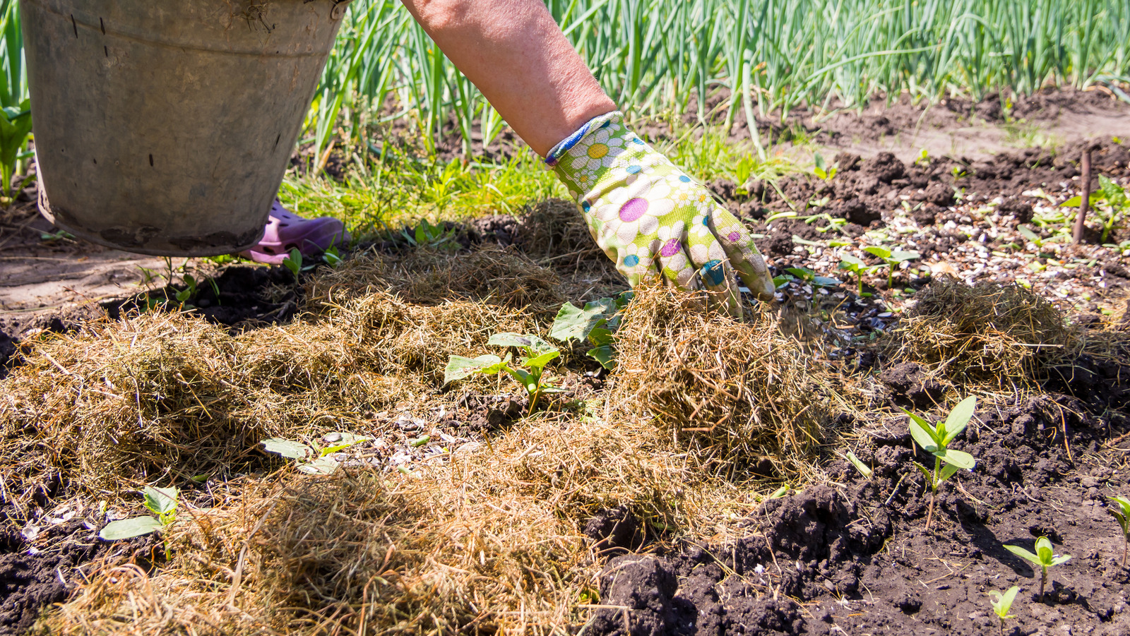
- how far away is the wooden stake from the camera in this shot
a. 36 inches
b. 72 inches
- a
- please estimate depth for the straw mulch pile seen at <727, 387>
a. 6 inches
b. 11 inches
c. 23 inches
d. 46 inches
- c
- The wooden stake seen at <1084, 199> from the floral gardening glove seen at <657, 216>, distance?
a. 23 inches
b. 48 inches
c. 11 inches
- a
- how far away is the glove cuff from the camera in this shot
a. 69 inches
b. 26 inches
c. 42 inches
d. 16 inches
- b
